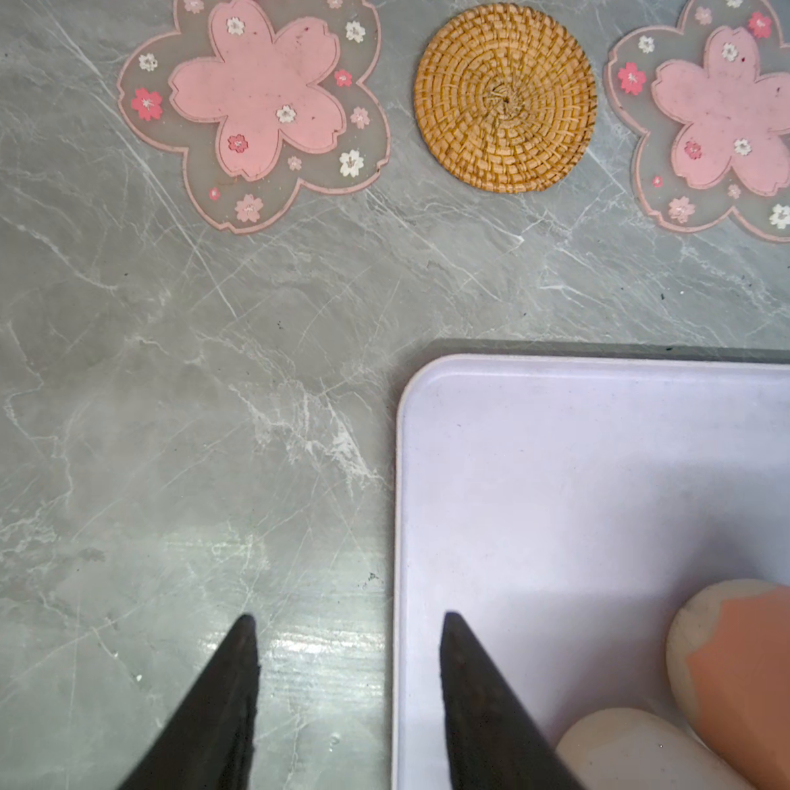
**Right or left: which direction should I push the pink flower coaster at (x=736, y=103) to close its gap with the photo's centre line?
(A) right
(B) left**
(B) left

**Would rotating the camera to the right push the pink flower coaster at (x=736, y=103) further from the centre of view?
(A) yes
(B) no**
(B) no

